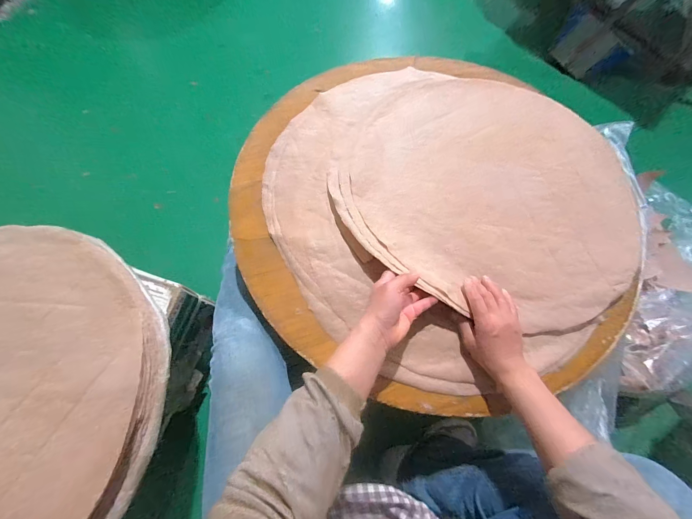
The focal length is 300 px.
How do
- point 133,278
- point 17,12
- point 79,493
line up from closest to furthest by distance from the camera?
point 79,493, point 133,278, point 17,12

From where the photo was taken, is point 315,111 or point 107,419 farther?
point 315,111

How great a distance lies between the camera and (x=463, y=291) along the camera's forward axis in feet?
1.51

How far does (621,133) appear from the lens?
636mm

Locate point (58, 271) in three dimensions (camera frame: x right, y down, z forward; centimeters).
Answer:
(-49.0, 2.1, 50.6)

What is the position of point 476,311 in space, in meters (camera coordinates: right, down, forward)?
(0.191, 0.076, 0.434)

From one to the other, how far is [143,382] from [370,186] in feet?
1.56

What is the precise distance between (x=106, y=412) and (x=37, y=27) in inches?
63.65

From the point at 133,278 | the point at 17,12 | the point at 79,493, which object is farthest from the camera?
the point at 17,12

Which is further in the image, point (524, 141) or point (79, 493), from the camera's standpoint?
point (524, 141)

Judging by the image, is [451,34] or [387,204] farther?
[451,34]

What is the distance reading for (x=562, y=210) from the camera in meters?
0.54

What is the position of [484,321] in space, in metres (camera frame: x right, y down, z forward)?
(0.198, 0.088, 0.423)

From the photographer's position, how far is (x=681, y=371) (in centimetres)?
69.3

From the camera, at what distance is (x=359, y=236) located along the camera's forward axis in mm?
473

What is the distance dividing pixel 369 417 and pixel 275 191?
53.9 cm

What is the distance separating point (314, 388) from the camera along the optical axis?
12.58 inches

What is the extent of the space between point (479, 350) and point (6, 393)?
0.68m

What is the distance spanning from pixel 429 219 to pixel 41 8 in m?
1.72

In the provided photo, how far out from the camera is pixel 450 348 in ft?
1.51

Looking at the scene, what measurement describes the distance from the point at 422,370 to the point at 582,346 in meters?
0.28

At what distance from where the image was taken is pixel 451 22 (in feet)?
4.24

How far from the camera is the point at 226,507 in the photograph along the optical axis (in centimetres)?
24.5
